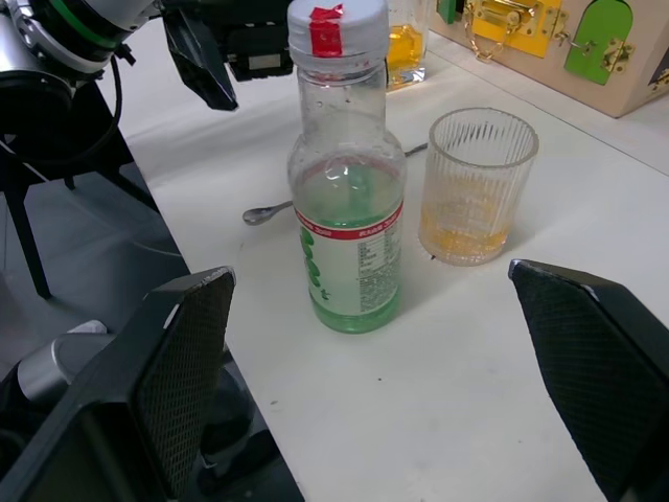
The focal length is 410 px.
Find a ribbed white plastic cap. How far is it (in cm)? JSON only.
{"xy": [345, 39], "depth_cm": 14.6}
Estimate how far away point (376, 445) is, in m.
0.23
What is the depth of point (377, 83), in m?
0.17
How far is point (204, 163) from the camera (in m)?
0.41
